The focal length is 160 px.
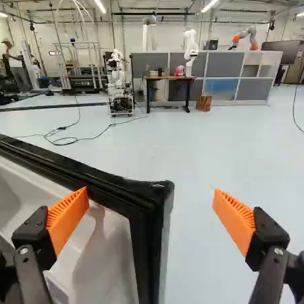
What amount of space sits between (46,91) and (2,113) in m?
2.76

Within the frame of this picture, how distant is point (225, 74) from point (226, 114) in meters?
1.06

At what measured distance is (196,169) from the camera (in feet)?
5.37

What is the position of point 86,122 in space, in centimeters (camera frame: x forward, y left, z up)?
(299.1, 120.1, 53.9)

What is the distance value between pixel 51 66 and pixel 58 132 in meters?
6.48

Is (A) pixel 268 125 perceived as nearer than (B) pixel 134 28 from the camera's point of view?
Yes

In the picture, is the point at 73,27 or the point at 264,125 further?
the point at 73,27

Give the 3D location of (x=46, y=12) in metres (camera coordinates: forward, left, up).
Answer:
(6.415, 4.243, 5.605)

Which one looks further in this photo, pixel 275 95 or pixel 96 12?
pixel 96 12

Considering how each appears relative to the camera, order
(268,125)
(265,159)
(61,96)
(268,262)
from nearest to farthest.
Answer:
(268,262) → (265,159) → (268,125) → (61,96)

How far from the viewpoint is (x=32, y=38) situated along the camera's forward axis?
664.6 cm

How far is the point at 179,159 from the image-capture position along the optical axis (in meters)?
1.82

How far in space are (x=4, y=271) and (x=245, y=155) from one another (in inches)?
85.10

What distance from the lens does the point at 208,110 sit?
3711 millimetres

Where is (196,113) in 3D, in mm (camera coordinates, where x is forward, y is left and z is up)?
(3523, -980, 839)

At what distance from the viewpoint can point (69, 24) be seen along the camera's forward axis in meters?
6.46

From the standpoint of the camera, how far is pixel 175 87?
12.497 feet

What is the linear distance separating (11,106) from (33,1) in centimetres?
517.5

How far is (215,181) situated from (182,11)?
26.284ft

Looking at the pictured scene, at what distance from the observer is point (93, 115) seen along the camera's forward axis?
3.38m

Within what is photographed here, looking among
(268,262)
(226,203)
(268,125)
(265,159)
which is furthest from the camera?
(268,125)

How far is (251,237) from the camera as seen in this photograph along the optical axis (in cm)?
11.4

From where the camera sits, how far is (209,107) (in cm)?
372.6
